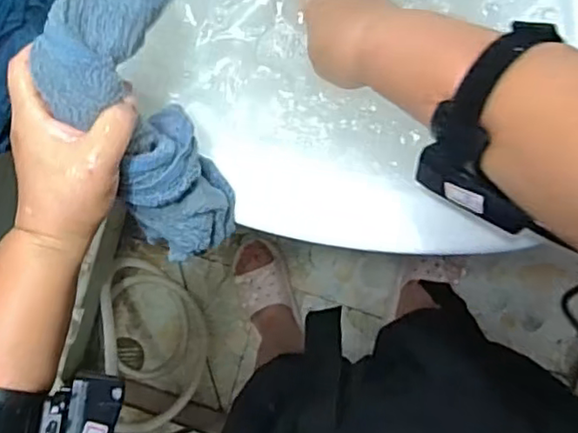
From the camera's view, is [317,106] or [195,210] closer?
[195,210]

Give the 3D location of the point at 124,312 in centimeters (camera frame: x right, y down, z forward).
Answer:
(-33.4, 19.4, 123.8)

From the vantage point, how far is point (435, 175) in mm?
394

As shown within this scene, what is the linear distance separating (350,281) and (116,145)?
0.933 metres

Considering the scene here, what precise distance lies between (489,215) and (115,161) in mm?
215

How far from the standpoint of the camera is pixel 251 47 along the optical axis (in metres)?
0.463

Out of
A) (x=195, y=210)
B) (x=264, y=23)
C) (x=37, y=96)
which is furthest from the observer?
(x=264, y=23)

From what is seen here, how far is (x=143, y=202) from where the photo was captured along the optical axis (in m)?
0.376

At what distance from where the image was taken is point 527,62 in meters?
0.312

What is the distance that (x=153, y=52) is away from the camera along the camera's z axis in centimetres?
46.4

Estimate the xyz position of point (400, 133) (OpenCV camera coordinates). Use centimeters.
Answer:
(8.1, -6.2, 46.5)

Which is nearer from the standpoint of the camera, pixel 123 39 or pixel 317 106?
pixel 123 39

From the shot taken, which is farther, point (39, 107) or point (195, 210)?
point (195, 210)

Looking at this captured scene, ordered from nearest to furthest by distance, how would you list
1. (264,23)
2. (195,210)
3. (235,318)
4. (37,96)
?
(37,96) < (195,210) < (264,23) < (235,318)

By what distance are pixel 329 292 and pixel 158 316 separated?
0.337 m

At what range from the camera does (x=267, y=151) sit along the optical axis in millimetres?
475

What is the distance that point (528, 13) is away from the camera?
45.7 centimetres

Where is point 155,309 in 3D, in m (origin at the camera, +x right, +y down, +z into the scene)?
(-0.268, 0.185, 1.228)

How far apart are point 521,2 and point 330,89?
0.481 ft

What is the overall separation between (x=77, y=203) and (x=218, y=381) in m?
0.947

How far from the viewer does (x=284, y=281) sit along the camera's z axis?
119.6 cm

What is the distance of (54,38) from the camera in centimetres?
31.6

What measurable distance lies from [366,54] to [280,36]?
101 millimetres
